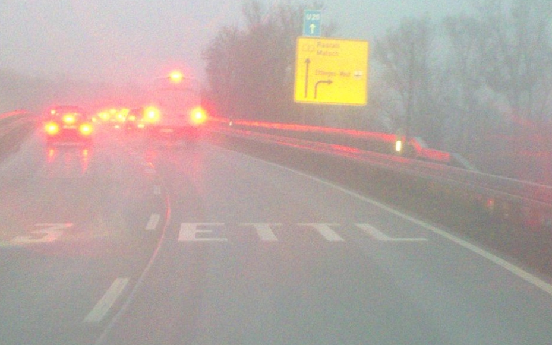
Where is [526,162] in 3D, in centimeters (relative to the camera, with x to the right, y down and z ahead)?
(853, -33, 6902)

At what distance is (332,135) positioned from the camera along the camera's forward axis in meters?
69.4

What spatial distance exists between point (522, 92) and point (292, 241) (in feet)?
30.6

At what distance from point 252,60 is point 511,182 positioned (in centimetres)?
975

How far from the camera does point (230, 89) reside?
69.4m

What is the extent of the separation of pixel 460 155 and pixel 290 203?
237 inches

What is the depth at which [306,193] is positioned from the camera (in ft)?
228

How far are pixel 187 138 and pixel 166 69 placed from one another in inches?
96.5

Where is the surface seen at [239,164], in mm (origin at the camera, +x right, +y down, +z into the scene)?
(-1237, -290, 69486)

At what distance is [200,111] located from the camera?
2732 inches

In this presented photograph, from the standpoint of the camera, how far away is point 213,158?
2732 inches

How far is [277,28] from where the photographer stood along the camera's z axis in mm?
69374

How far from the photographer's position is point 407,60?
69276 mm

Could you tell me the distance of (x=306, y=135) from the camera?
228ft

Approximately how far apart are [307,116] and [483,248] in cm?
748

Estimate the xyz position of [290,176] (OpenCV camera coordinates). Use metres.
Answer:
(0.51, 0.15, 69.38)

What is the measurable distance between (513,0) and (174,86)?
38.9ft

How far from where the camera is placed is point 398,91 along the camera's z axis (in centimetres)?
6934
